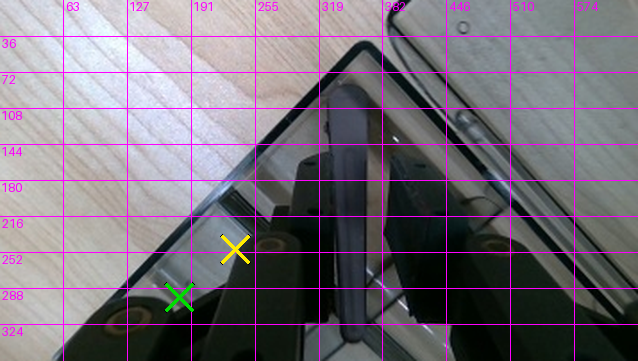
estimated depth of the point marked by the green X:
15.5 cm.
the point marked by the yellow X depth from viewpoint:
14.8 cm.
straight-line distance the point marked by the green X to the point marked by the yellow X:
3.1 cm.
